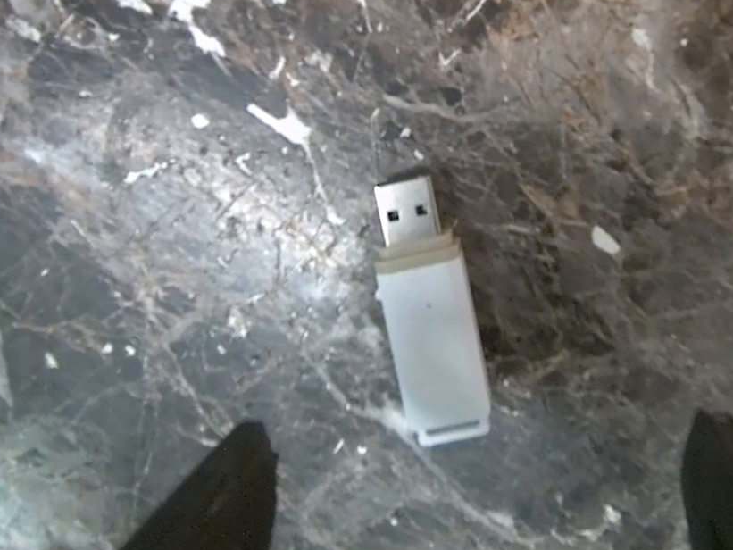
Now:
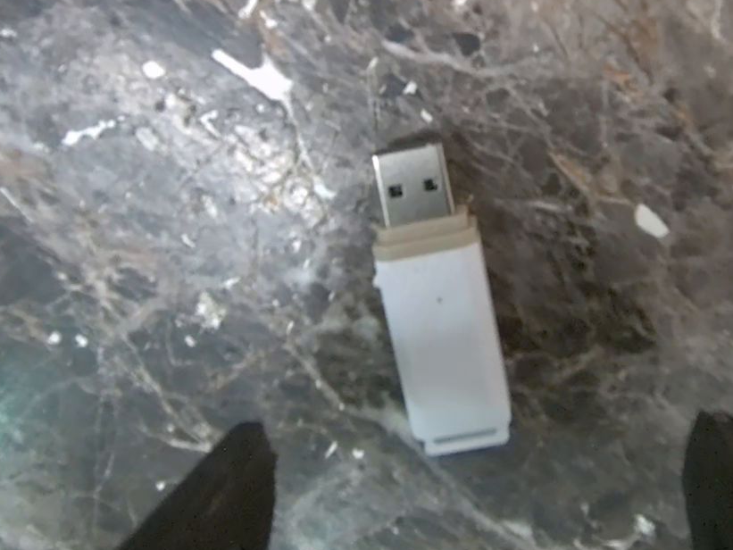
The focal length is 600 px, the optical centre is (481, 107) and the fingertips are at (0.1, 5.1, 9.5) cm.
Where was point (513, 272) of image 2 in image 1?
[492, 286]
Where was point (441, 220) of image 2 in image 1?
[430, 239]
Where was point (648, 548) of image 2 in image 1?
[616, 537]
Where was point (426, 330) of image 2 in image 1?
[418, 333]
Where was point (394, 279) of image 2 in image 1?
[391, 291]
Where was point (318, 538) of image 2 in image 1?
[326, 530]
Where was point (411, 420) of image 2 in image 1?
[407, 417]
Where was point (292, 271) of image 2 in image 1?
[307, 287]
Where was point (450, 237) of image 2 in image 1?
[437, 253]
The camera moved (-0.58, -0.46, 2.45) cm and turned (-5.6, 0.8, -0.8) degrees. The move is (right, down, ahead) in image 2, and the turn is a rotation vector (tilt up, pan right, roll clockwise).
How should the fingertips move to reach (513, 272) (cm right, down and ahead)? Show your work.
Same point in image 1: (492, 286)
Lens distortion: small
With the camera's turn undone = (492, 286) rotated by (5.6, -0.8, 0.8) degrees = (481, 224)
Shift in y = 224 − 272 = -48 px
Pixels from centre = 224 − 107 = 117 px
Depth = (focal length × move down − pixels from centre × move ahead) / shift = (600 × (-0.46) − 117 × 2.45) / (-48) = (-276 − 286.65) / (-48) = -562.65 / (-48) = 11.7 cm
Right of the camera ≈ 0.6 cm
Down from the camera ≈ 3.0 cm
From the fingertips = (right, down, depth) − fingertips = (0.6, 3.0, 11.7) − (0.1, 5.1, 9.5) = (0.5, -2.1, 2.2) cm
If I closed now, would that point be between the fingertips? no
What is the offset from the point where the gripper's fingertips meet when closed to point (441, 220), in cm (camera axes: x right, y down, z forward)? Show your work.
Same point in image 1: (430, 239)
Lens distortion: small
With the camera's turn undone = (430, 239) rotated by (5.6, -0.8, 0.8) degrees = (421, 178)
Shift in y = 178 − 220 = -42 px
Pixels from centre = 178 − 107 = 71 px
Depth = (focal length × move down − pixels from centre × move ahead) / shift = (600 × (-0.46) − 71 × 2.45) / (-42) = (-276 − 173.95) / (-42) = -449.95 / (-42) = 10.7 cm
Right of the camera = (x − centre x) × depth / focal length = (441 − 481) × 10.7 / 600 = -0.7 cm
Down from the camera = (y − centre y) × depth / focal length = (220 − 107) × 10.7 / 600 = 2.0 cm
From the fingertips = (right, down, depth) − fingertips = (-0.7, 2.0, 10.7) − (0.1, 5.1, 9.5) = (-0.8, -3.1, 1.2) cm
If I closed now, would that point be between the fingertips? no
